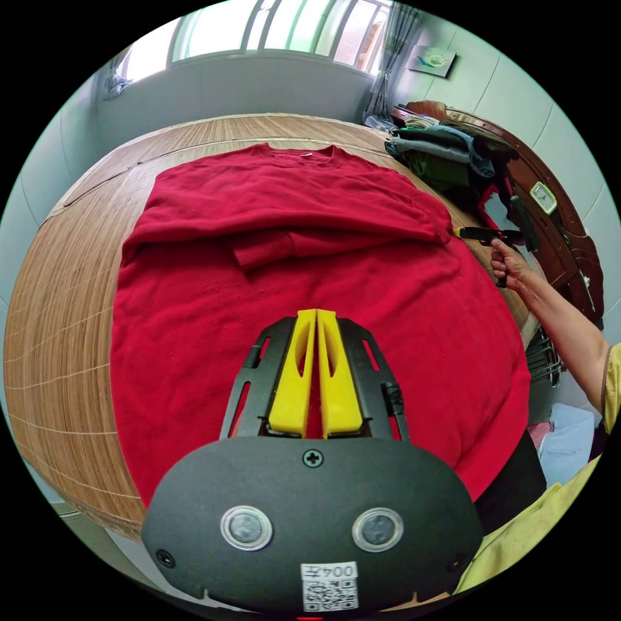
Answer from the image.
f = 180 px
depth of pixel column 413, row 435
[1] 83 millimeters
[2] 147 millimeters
2
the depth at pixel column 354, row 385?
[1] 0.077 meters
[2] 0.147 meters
1
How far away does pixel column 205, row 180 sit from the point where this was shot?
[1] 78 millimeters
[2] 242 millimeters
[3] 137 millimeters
2
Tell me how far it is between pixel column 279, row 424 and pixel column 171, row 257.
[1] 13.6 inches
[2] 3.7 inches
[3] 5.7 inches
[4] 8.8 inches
4
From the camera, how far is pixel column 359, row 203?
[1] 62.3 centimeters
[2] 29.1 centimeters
2
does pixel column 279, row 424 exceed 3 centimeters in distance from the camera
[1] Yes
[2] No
1
